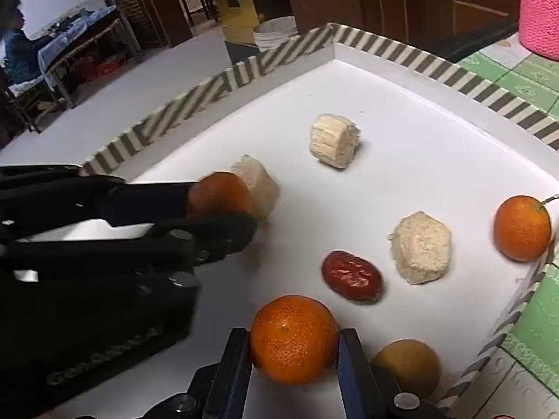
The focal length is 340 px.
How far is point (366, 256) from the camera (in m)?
0.16
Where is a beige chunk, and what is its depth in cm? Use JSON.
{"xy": [421, 240], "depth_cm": 14.0}
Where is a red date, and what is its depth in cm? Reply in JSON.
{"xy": [351, 275], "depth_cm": 13.9}
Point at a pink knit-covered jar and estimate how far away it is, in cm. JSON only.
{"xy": [541, 24], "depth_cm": 23.3}
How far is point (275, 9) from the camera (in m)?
1.59
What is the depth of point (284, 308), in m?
0.11
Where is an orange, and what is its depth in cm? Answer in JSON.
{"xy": [293, 330], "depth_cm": 10.6}
